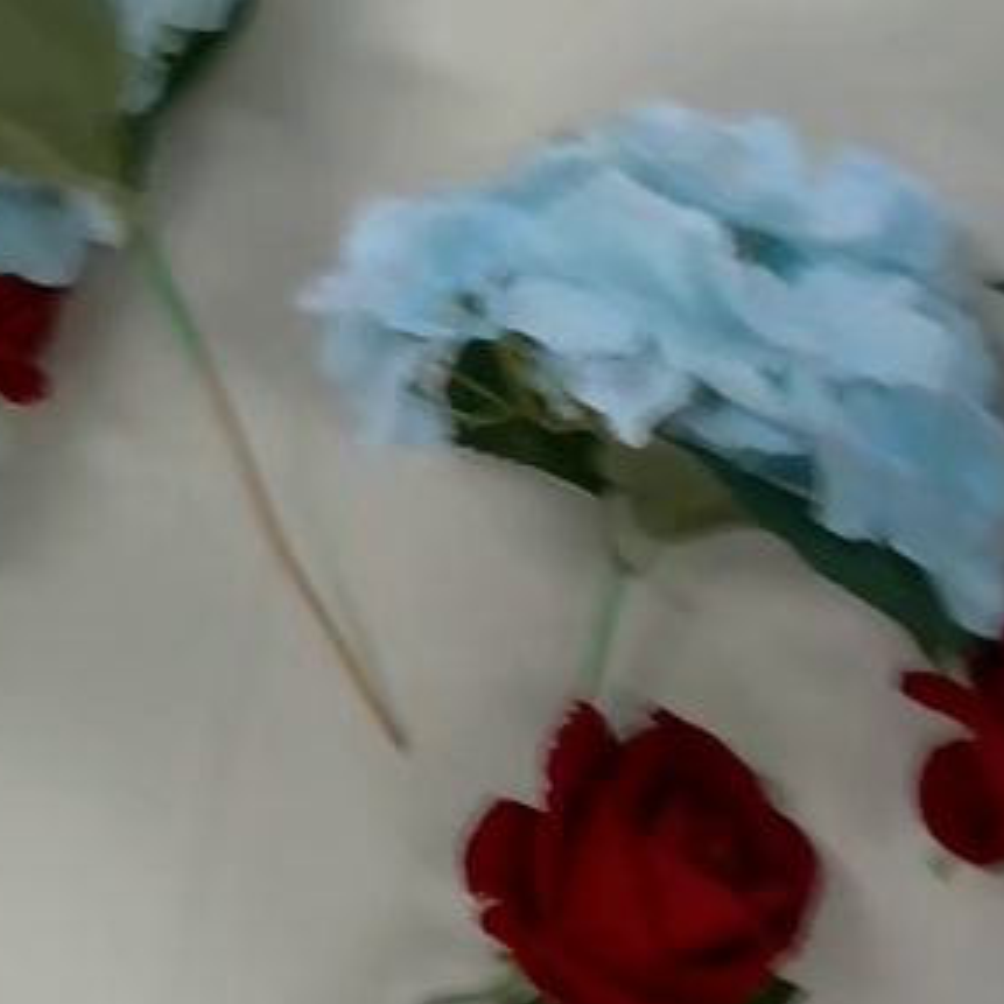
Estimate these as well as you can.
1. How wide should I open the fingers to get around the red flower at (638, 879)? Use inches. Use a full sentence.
The real width of the red flower at (638, 879) is roughly 3.1 inches.
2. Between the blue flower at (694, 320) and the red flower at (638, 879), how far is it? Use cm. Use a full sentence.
The distance of the red flower at (638, 879) from the blue flower at (694, 320) is about 13.4 centimetres.
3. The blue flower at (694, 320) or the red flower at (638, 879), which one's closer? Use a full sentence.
The nearer to the camera, of the red flower at (638, 879) and the blue flower at (694, 320), is the blue flower.
